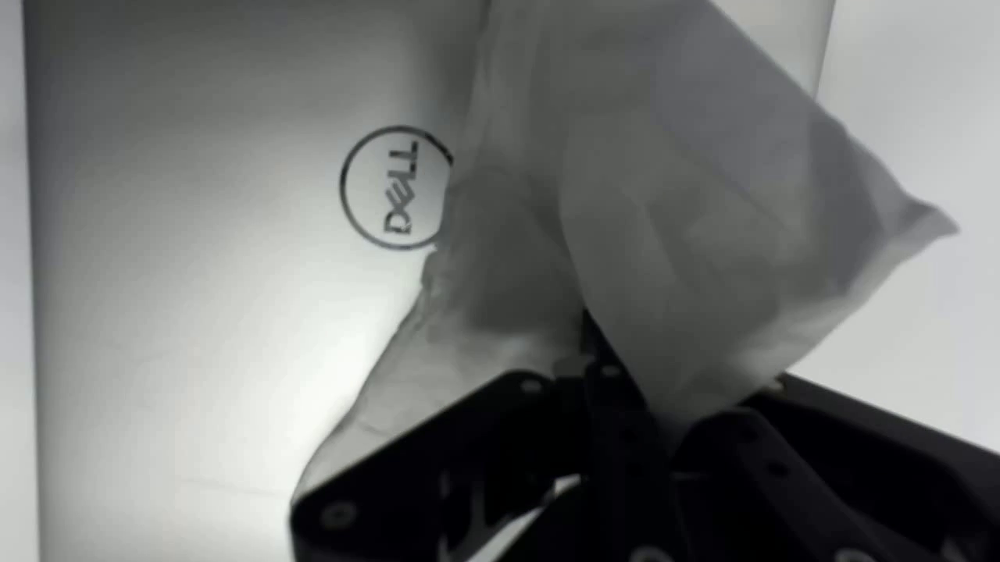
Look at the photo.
In the actual world, the white tissue at (703, 218) is how far from the uncovered lid at (196, 313)? Give it in mm. No need to be exact.

158mm

What's the Dell logo's width? Give it in mm. No need to be exact.

33mm

What distance is the Dell logo from the camera at? Give it in mm. No need to be exact.

176mm

